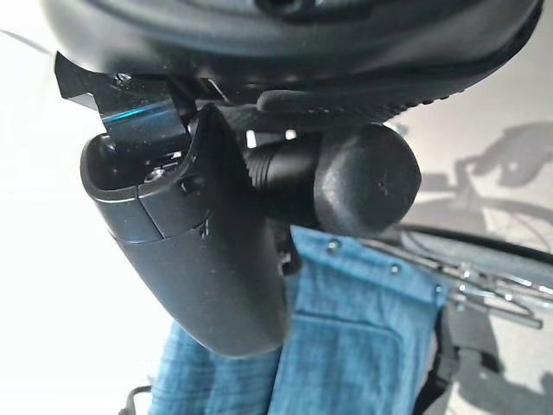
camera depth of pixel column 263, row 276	3.0 in.
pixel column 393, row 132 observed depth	2.6 in.
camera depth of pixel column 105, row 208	2.2 in.
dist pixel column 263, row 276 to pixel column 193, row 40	2.3 in.
